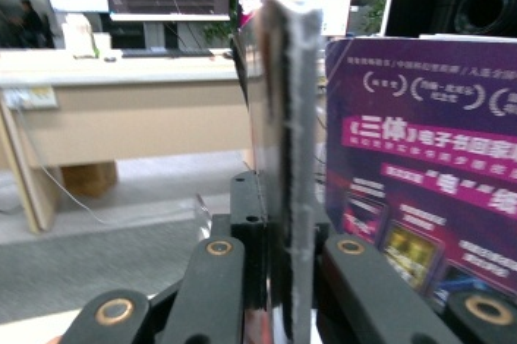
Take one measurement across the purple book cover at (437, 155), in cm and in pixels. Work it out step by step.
True size ~ 16.3 cm
Edges: (437, 41), (437, 300)
Apparent size = 300 - 41 = 259 px
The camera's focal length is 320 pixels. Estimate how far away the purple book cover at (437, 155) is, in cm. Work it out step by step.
Depth = focal length * true size / apparent size = 320 * 16.3 / 259 = 20.1 cm
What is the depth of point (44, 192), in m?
1.494
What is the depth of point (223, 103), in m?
1.457
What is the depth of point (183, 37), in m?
1.853
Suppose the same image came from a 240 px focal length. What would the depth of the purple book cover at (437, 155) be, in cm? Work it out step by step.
Depth = focal length * true size / apparent size = 240 * 16.3 / 259 = 15.1 cm
